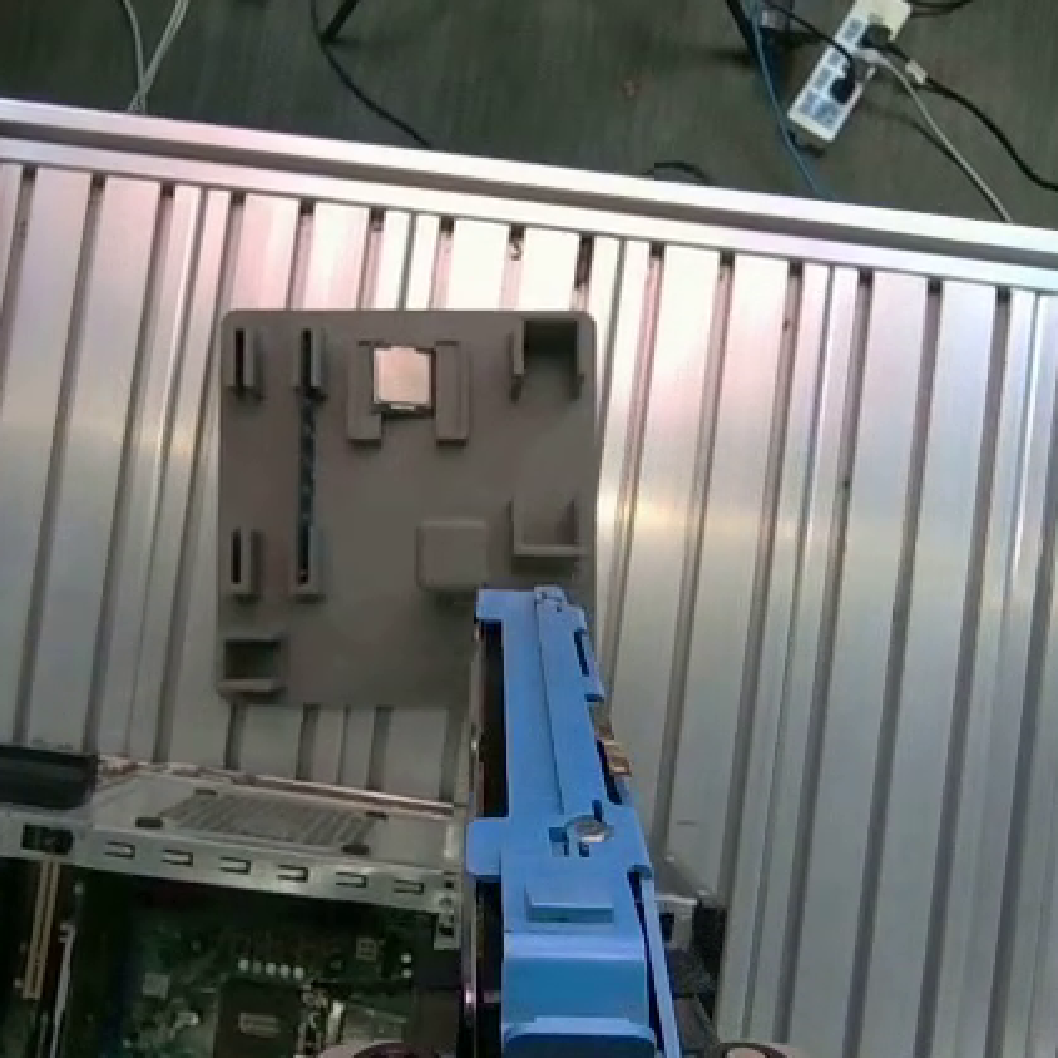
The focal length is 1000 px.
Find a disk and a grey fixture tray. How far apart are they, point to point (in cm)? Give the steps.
Disk: pixel (557, 831), depth ≈ 15.0 cm
Grey fixture tray: pixel (407, 490), depth ≈ 54.7 cm
Offset in the image plane ≈ 11.4 cm
Depth offset = 54.7 - 15.0 = 39.7 cm
Total distance = sqrt(offset in the image plane^2 + depth offset^2) = sqrt(11.4^2 + 39.7^2) = 41.3 cm
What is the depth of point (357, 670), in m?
0.545
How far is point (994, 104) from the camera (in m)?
1.436
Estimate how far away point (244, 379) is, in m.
0.529
